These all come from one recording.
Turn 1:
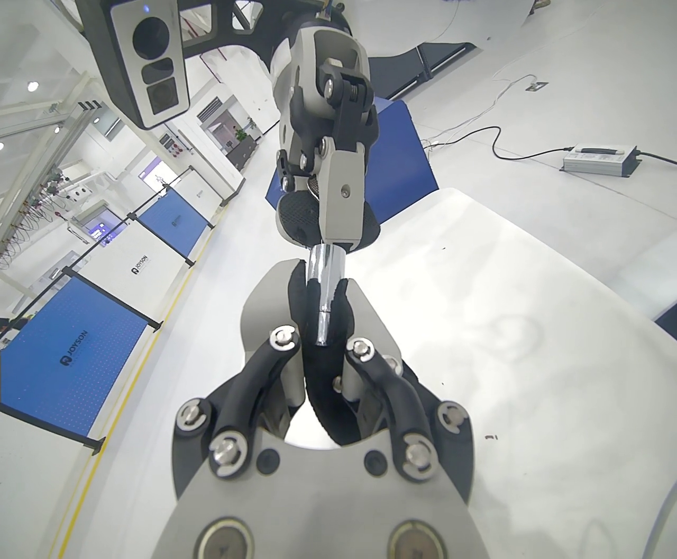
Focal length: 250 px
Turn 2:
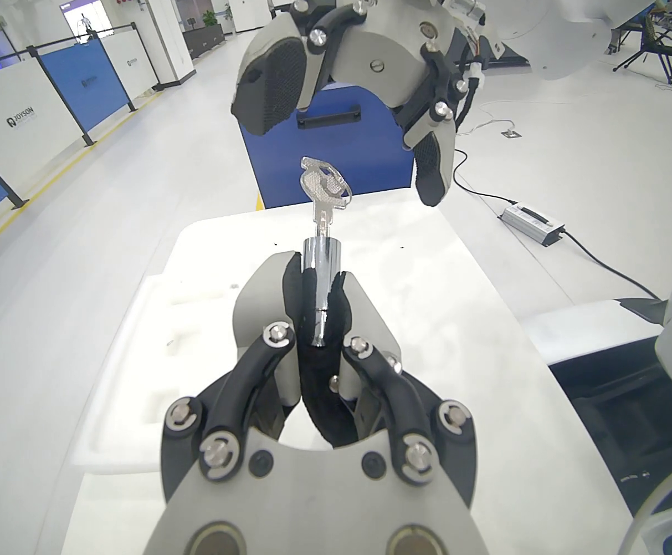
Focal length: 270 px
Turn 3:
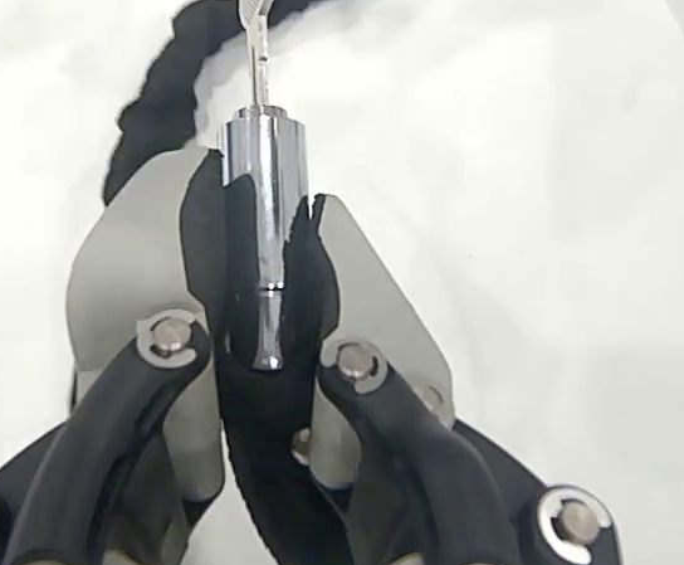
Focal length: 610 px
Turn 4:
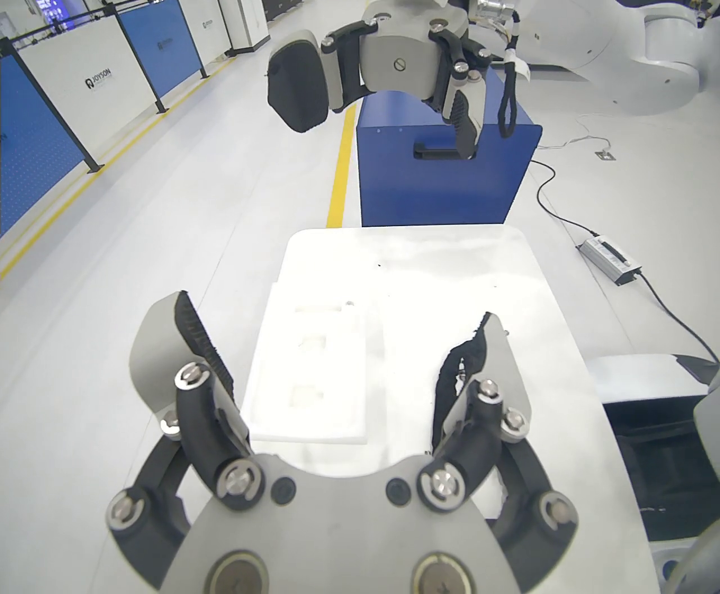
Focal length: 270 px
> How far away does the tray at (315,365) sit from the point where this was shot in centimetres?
46.7 centimeters.
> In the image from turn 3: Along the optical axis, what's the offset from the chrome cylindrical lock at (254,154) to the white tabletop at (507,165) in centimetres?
13.1 centimeters.
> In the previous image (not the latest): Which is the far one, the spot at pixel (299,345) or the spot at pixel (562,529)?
The spot at pixel (299,345).
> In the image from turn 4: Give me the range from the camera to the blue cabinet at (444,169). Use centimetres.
64.4 centimeters.
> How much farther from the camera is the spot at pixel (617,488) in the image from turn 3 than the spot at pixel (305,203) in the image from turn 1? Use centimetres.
6.7 centimeters.
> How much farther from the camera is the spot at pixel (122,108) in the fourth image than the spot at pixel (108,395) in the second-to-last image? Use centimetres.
272.8 centimeters.
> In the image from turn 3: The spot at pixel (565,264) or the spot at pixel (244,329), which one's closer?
The spot at pixel (244,329).
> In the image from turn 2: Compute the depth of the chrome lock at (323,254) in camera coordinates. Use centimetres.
11.9 centimeters.
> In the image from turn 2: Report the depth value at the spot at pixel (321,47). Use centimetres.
12.8 centimeters.
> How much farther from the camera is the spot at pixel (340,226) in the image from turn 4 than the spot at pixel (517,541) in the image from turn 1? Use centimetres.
145.1 centimeters.
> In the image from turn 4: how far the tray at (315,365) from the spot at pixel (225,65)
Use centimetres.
627.8 centimeters.
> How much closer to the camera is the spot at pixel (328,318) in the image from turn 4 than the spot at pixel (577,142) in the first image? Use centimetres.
67.8 centimeters.
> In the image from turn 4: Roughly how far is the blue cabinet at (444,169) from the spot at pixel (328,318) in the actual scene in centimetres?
46.5 centimeters.
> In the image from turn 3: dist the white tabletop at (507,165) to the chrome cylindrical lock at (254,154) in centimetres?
15.7 centimeters.
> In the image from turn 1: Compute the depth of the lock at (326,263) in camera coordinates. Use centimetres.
12.1 centimeters.
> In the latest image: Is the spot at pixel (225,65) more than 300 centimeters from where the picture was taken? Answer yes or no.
Yes.
